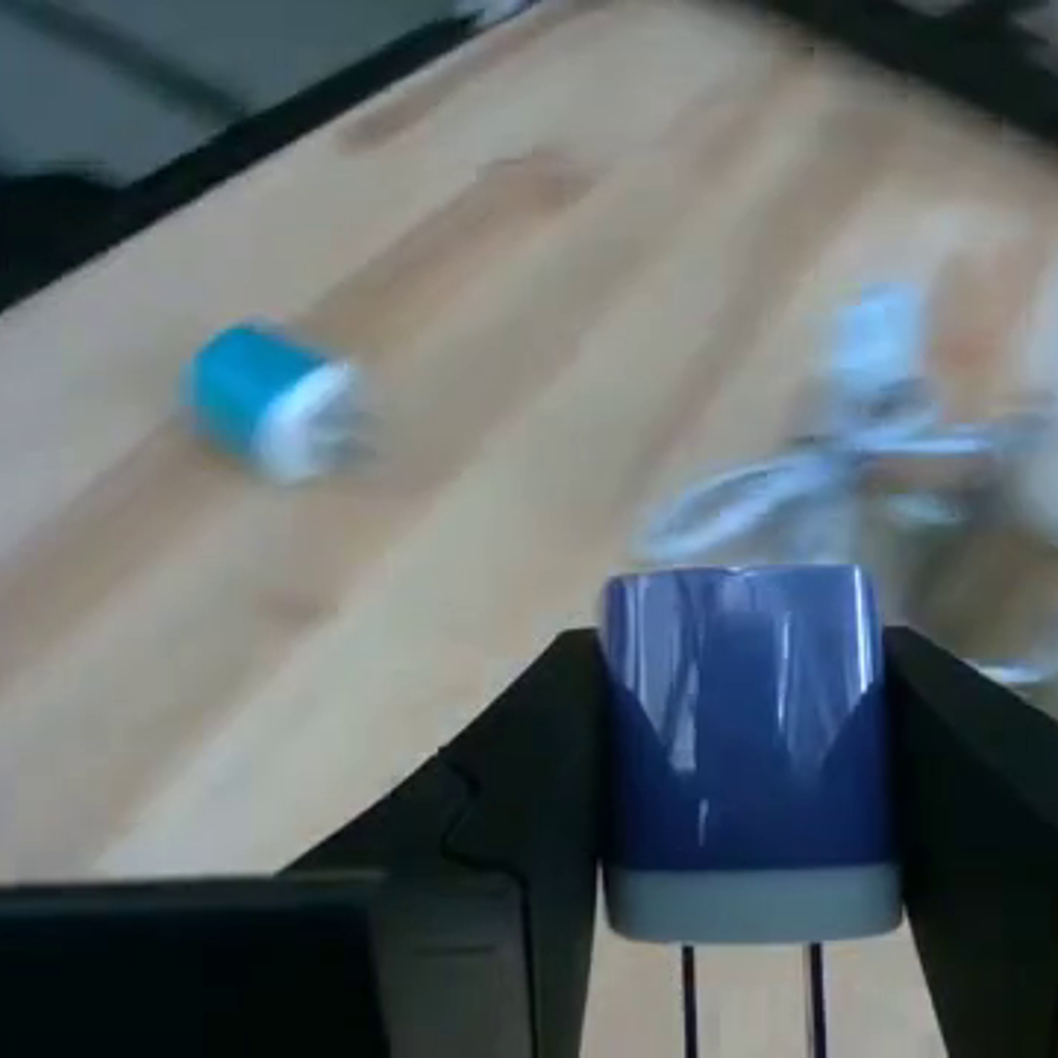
the blue block real width ... 1.0 inches.
lens-to-blue block distance ... 3.5 inches.
